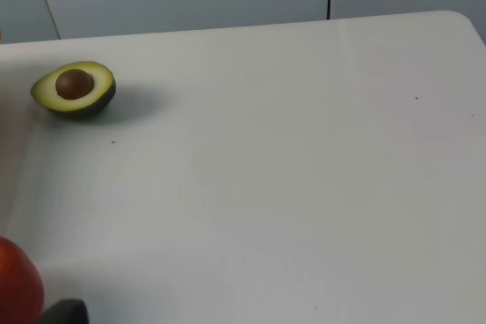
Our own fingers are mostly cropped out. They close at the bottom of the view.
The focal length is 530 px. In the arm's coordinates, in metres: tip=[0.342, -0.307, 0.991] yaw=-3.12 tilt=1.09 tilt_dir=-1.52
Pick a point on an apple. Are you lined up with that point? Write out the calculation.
Apple: pixel (18, 288)
Spot straight below the gripper: below the image
Error right in the image ~ -0.177 m
Error up in the image ~ 0.124 m
Image right, in the arm's axes = (cos(yaw), sin(yaw)) = (cos(-3.12), sin(-3.12)) = (-1.000, -0.022)
Image up, in the arm's axes = (-sin(yaw), cos(yaw)) = (0.022, -1.000)
Move = error right * image right + error up * image up = -0.177 * (-1.000, -0.022) + 0.124 * (0.022, -1.000) = (0.180, -0.120) m
New position = tip + move = (0.342, -0.307) + (0.180, -0.120) = (0.522, -0.427) m
Distance to move = sqrt(0.180**2 + (-0.120)**2) = 0.216 m
Lined up (within 0.02 m)? 0.216 >= 0.02, so no
